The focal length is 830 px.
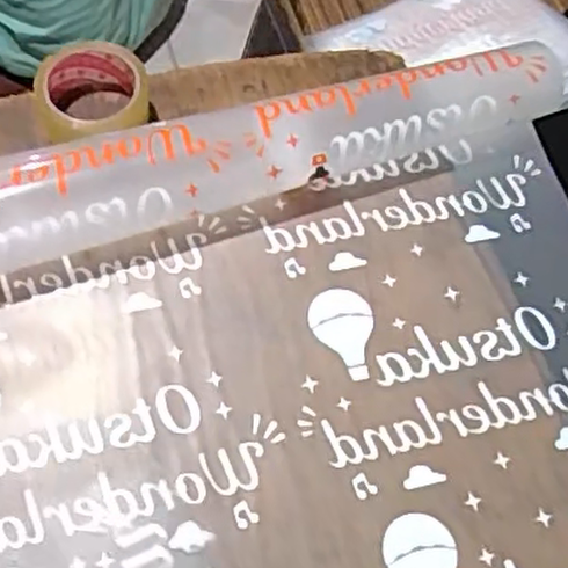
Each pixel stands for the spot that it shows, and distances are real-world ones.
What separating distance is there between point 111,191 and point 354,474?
0.28 m

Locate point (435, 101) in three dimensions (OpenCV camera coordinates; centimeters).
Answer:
(12.8, -15.4, 70.0)

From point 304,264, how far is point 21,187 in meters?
0.24

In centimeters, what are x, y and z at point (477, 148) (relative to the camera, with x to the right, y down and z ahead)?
(17.4, -12.2, 75.2)

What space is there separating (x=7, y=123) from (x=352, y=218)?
314mm

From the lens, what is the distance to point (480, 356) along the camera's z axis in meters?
0.67

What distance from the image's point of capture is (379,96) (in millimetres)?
694

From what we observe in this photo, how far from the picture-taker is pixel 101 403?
613 millimetres

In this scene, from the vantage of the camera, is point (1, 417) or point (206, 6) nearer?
point (1, 417)

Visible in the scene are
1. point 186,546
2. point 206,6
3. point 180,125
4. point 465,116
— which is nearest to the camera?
point 186,546

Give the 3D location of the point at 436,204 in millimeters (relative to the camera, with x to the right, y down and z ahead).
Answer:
(132, -69, 725)

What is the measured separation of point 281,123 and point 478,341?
0.23m

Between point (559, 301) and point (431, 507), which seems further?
point (559, 301)

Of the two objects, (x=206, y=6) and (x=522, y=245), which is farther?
(x=206, y=6)

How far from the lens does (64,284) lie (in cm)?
65.9

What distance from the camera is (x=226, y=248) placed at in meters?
0.69

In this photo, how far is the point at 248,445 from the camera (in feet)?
2.01

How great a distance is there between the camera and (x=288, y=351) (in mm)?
651

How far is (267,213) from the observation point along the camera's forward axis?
708 mm

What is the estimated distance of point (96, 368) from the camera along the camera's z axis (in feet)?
2.06

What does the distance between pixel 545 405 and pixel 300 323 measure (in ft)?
0.64

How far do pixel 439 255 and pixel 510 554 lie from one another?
0.24 meters

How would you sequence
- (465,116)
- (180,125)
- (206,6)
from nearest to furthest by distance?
(180,125)
(465,116)
(206,6)
